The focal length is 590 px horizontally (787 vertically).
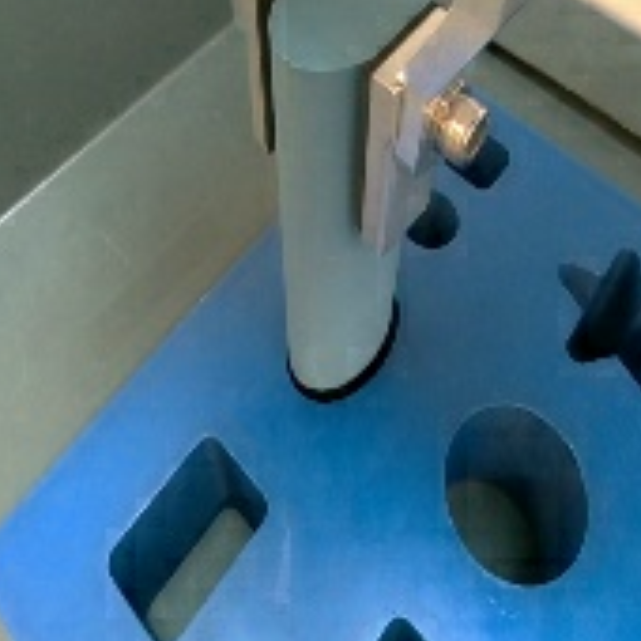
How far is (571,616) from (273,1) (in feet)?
0.474

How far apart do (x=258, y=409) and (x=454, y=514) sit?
8.6 cm

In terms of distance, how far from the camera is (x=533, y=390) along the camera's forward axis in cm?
19.5

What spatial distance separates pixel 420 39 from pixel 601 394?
0.125 m

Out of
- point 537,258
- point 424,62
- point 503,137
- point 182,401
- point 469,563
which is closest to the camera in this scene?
point 424,62

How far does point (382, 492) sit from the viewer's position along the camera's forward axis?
181mm

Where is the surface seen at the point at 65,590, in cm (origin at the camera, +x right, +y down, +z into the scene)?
(-7.3, 5.8, 16.9)

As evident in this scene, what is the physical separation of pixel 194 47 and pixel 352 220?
235 millimetres

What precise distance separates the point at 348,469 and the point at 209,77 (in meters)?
0.215

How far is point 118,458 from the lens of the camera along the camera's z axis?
18.5cm

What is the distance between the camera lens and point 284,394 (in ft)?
0.639

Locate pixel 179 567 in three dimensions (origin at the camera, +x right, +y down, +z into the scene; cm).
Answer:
(-5.2, 6.8, 21.7)

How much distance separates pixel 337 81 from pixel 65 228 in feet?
0.708

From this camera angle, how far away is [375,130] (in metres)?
0.117

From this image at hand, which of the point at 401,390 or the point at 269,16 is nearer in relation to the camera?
the point at 269,16

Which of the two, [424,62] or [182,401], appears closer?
[424,62]

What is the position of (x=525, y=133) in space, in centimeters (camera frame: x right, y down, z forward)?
(8.5, -5.8, 24.3)

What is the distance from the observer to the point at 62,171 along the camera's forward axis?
30.2cm

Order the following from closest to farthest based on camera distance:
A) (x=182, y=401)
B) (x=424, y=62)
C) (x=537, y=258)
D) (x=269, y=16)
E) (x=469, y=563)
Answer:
(x=424, y=62)
(x=269, y=16)
(x=469, y=563)
(x=182, y=401)
(x=537, y=258)

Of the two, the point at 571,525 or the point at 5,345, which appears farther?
the point at 5,345

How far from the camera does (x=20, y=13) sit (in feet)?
0.867

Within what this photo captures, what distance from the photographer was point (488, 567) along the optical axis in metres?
0.219

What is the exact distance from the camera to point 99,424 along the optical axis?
19.0 cm
